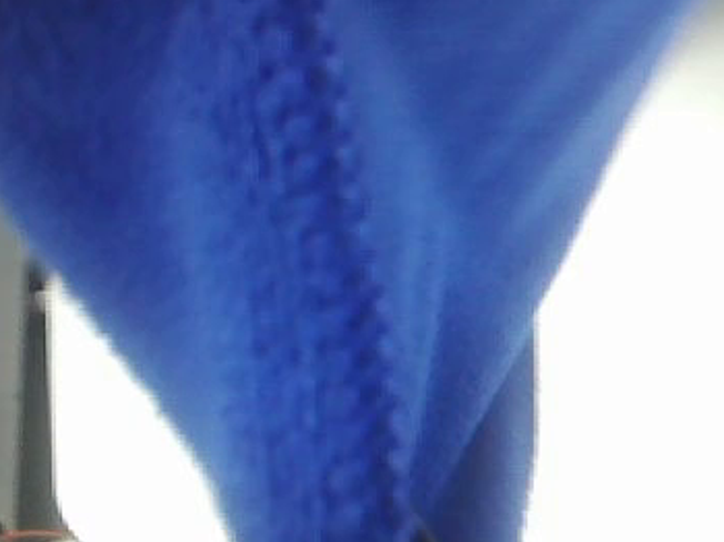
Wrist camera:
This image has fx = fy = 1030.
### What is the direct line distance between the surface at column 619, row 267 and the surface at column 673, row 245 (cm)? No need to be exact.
~2 cm

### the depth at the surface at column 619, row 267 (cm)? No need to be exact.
~43 cm

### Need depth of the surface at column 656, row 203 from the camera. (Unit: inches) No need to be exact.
~17 in

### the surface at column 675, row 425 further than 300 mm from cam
Yep

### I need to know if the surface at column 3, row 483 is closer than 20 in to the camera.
Nope

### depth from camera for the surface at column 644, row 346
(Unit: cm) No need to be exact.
~40 cm

